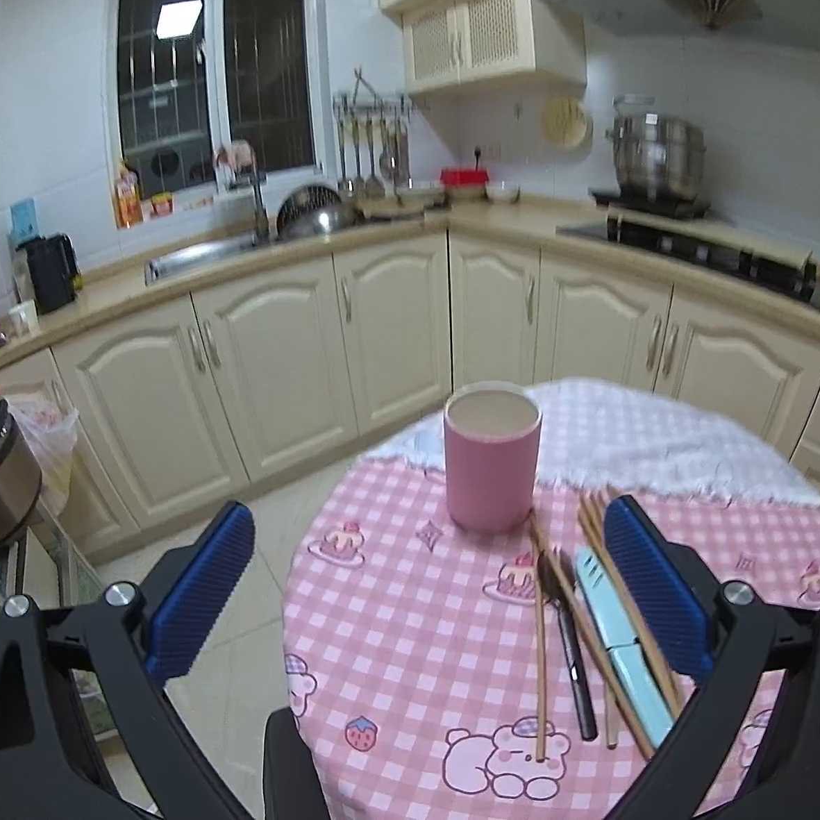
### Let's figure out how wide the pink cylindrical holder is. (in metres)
0.076 m

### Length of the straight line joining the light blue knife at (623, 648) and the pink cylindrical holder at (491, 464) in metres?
0.178 m

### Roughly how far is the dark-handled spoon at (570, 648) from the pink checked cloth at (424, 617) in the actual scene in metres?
0.114 m

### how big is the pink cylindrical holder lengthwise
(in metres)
0.136 m

